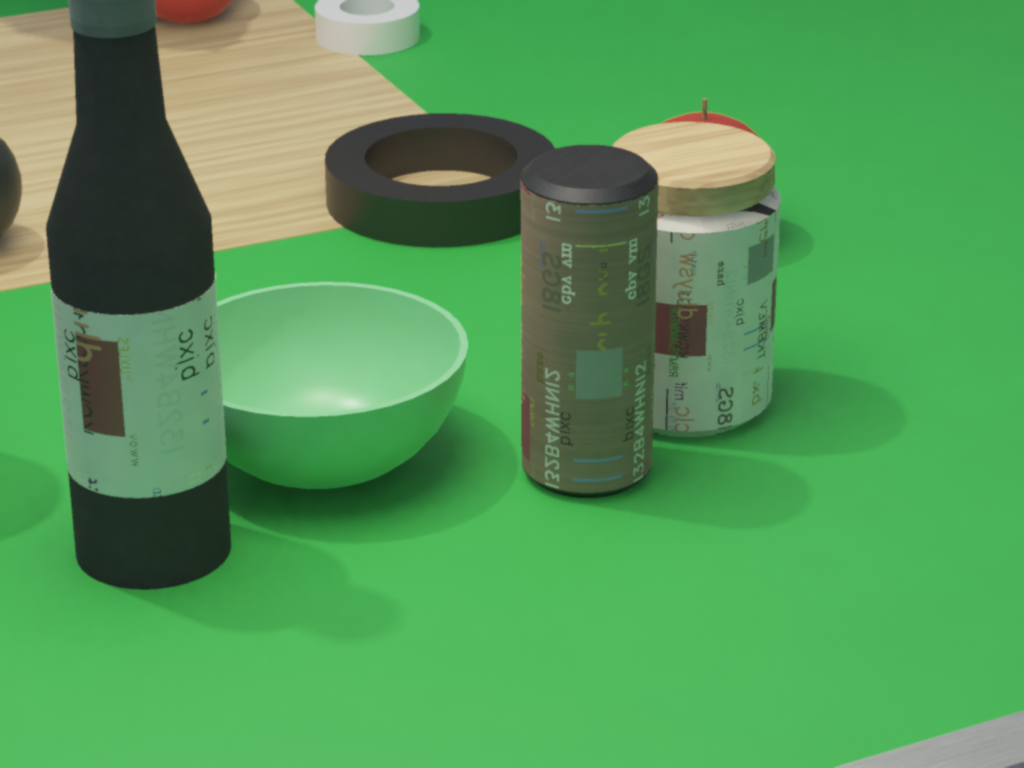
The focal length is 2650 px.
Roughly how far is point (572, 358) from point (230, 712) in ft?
0.661

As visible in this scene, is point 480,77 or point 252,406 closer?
point 252,406

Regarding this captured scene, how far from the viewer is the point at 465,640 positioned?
966 millimetres

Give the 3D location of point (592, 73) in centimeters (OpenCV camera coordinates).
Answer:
(4.5, -17.4, 148.5)

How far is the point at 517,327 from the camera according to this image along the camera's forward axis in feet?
3.928

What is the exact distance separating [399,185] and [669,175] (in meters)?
0.254

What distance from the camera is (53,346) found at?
46.52 inches

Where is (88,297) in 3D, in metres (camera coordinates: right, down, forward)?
(-0.151, -0.031, 0.945)

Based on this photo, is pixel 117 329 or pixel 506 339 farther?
pixel 506 339

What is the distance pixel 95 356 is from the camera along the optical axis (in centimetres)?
95.5

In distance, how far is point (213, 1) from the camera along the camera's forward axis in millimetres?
1537

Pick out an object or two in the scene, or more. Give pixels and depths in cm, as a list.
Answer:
- can (588,319): 101.8 cm
- bowl (334,372): 112.1 cm

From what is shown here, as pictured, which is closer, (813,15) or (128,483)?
(128,483)

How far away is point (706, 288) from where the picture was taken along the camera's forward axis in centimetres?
106.6

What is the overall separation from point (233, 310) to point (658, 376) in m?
0.180

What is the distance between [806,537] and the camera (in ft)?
3.382

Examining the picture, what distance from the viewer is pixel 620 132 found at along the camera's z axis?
55.37 inches

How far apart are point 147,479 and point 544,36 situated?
24.80 inches
